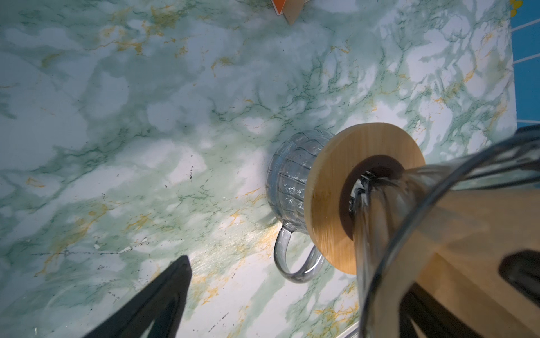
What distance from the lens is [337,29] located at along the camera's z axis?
22.5 centimetres

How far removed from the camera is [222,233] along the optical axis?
208 mm

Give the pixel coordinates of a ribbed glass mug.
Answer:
[289,175]

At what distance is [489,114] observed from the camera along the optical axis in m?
0.33

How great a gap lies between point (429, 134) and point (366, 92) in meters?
0.13

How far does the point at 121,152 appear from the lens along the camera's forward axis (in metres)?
0.17

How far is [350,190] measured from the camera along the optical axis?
12.3 cm

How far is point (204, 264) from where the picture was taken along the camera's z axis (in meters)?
0.20

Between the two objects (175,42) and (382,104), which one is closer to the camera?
(175,42)

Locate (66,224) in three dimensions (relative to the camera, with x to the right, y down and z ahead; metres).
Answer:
(-0.188, 0.056, 0.165)

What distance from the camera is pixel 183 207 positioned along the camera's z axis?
0.632 feet

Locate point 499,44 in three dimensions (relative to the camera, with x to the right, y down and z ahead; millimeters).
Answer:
(369, -176, 320)

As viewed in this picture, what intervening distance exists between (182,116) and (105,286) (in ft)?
0.55

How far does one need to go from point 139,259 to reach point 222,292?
0.09 m

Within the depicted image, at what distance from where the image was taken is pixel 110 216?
174mm

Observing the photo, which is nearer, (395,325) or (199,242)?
(395,325)

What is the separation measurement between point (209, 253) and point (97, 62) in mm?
195
